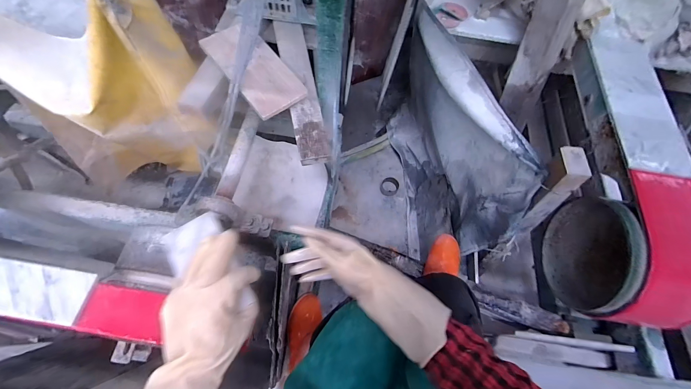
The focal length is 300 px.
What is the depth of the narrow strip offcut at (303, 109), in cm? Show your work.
Edges: (285, 21), (316, 163)
Real size ~ 33.8 cm
Size in the image = sqrt((316 - 285)**2 + (163 - 21)**2) = 145 px
Depth = focal length * real size / size in the image = 300 * 33.8 / 145 = 69.9 cm
